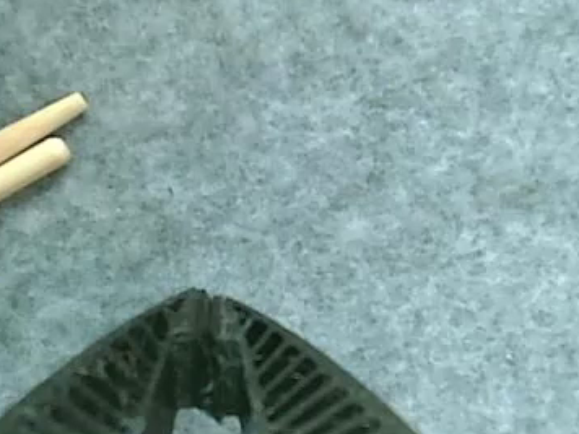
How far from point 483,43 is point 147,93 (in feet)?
0.221

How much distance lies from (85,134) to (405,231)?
0.213 feet

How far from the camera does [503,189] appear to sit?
0.469ft

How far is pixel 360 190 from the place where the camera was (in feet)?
0.466

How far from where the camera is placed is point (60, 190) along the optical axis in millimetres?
140

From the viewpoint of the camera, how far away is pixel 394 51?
5.70 inches

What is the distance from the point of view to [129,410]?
0.092 metres

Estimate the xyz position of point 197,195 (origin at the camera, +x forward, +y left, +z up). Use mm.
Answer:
(141, 18, 4)

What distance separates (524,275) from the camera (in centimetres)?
14.1

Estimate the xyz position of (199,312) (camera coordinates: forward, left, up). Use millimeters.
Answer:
(112, 14, -15)

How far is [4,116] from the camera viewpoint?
0.141 m

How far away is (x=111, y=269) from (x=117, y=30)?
48 mm

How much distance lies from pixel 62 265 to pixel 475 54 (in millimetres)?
90

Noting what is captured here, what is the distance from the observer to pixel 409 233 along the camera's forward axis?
142 mm

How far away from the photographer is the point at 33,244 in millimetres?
138

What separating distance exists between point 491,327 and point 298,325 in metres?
0.036

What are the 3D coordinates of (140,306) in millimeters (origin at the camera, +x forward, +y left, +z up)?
(138, 28, -17)
